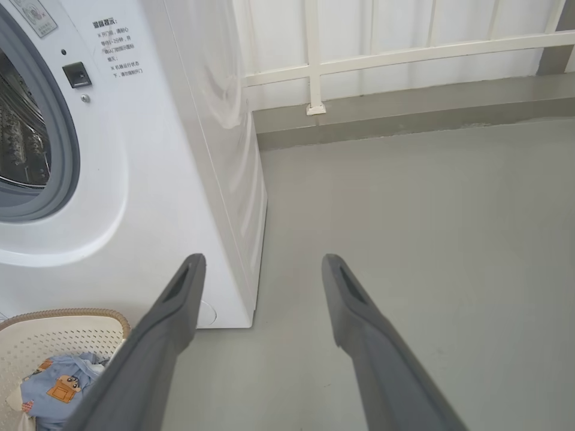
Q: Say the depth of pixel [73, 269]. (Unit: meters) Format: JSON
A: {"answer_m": 0.420}
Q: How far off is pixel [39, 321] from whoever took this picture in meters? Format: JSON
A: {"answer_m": 0.450}
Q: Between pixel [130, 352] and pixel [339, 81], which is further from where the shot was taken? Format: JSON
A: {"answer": "pixel [339, 81]"}
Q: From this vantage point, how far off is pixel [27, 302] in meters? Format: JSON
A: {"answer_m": 0.483}
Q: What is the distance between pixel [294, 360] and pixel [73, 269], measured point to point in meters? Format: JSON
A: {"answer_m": 0.379}
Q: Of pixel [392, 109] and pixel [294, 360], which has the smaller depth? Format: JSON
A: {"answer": "pixel [294, 360]"}
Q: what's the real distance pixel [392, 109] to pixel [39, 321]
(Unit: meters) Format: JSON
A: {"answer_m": 1.073}
